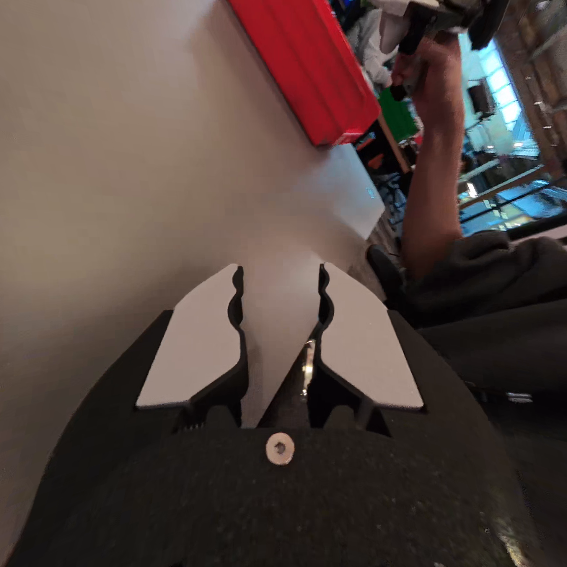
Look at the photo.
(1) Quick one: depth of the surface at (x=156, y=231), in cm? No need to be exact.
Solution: Estimated at 15 cm.
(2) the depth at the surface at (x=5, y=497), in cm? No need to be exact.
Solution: It's roughly 8 cm from the lens.
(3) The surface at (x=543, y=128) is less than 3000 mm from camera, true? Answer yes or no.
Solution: no
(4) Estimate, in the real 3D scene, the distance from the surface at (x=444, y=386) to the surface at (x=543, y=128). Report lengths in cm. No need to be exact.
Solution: It's about 753 cm.
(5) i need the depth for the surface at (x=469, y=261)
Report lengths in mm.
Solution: 347 mm, roughly.
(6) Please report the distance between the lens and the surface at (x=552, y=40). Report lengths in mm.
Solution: 3909 mm or so.
